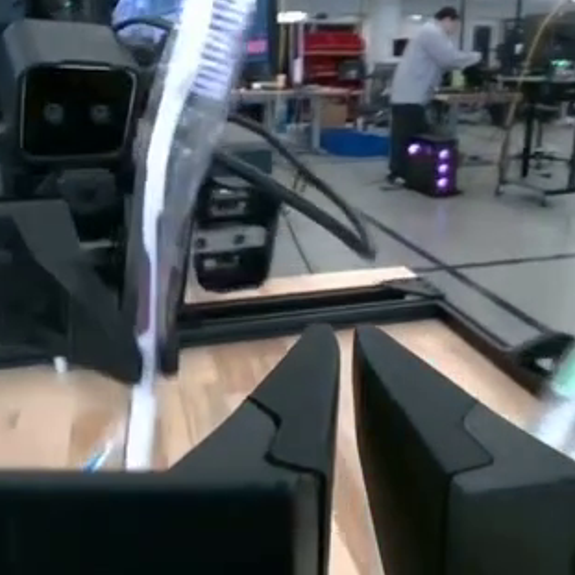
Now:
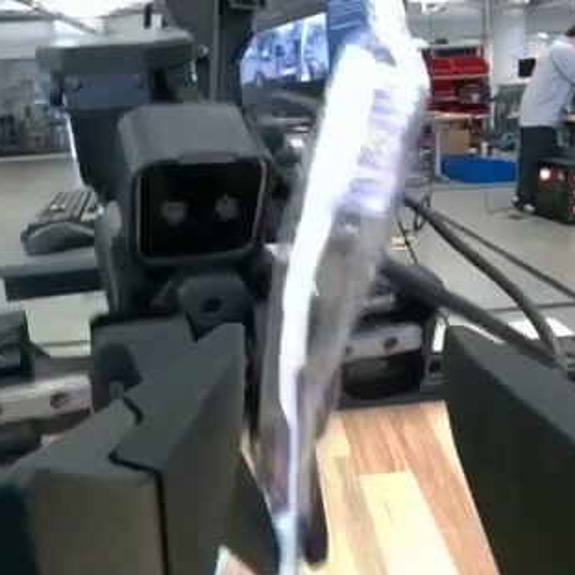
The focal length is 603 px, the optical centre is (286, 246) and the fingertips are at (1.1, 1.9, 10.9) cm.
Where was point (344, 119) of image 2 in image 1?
[192, 24]
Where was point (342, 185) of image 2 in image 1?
[191, 72]
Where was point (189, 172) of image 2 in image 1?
[67, 78]
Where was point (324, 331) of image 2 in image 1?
[178, 184]
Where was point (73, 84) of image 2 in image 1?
out of view
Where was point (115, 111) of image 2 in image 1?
out of view
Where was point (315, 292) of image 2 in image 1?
[171, 155]
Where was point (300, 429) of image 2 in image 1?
[158, 266]
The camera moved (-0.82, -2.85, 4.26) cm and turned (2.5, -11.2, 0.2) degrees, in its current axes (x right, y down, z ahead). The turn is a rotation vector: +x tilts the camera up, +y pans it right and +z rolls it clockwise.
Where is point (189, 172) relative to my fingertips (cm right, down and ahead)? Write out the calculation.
In image 1: (67, 78)
Lens distortion: small
With the camera's turn undone = (67, 78) rotated by (-2.5, 11.2, -0.2) degrees = (194, 114)
Parallax in y = 114 - 172 = -58 px
Pixels from centre = 114 - 246 = -132 px
Depth = (focal length × move down - pixels from centre × move ahead) / parallax = (603 × (-2.85) - (-132) × 4.26) / (-58) = (-1718.55 - (-562.32)) / (-58) = -1156.23 / (-58) = 19.9 cm
Right of the camera = (x - centre x) × depth / focal length = (189 - 286) × 19.9 / 603 = -3.2 cm
Down from the camera = (y - centre y) × depth / focal length = (172 - 246) × 19.9 / 603 = -2.4 cm
From the fingertips = (right, down, depth) - fingertips = (-3.2, -2.4, 19.9) - (1.1, 1.9, 10.9) = (-4.3, -4.3, 9.0) cm
Is that point where the fingertips would close? no
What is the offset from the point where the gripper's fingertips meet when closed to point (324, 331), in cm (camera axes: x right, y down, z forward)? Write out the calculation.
In image 1: (178, 184)
Lens distortion: small
With the camera's turn undone = (178, 184) rotated by (-2.5, 11.2, -0.2) degrees = (297, 211)
Parallax in y = 211 - 331 = -120 px
Pixels from centre = 211 - 246 = -35 px
Depth = (focal length × move down - pixels from centre × move ahead) / parallax = (603 × (-2.85) - (-35) × 4.26) / (-120) = (-1718.55 - (-149.1)) / (-120) = -1569.45 / (-120) = 13.1 cm
Right of the camera = (x - centre x) × depth / focal length = (324 - 286) × 13.1 / 603 = 0.8 cm
Down from the camera = (y - centre y) × depth / focal length = (331 - 246) × 13.1 / 603 = 1.8 cm
From the fingertips = (right, down, depth) - fingertips = (0.8, 1.8, 13.1) - (1.1, 1.9, 10.9) = (-0.3, -0.1, 2.2) cm
Is that point where the fingertips would close? no
